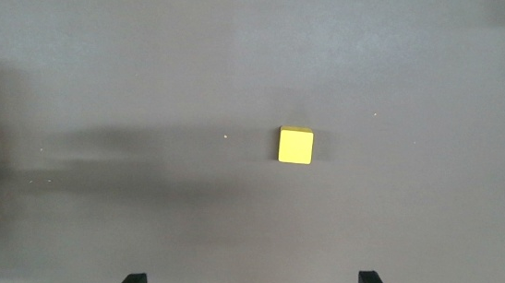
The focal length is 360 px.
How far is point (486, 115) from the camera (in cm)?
57.3
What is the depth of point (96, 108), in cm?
58.2
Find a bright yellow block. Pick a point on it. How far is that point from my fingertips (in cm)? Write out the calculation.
Where the fingertips would meet: pixel (253, 278), depth ≈ 16.4 cm
Bright yellow block: pixel (296, 140), depth ≈ 54.0 cm
Forward = object depth − fingertip depth = 54.0 − 16.4 = 37.6 cm
Right of the fingertips ≈ 4.0 cm
Down from the fingertips ≈ -7.2 cm
Total distance = √(forward² + right² + down²) = √(37.6² + 4.0² + (-7.2)²) = 38.5 cm
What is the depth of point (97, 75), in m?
0.57
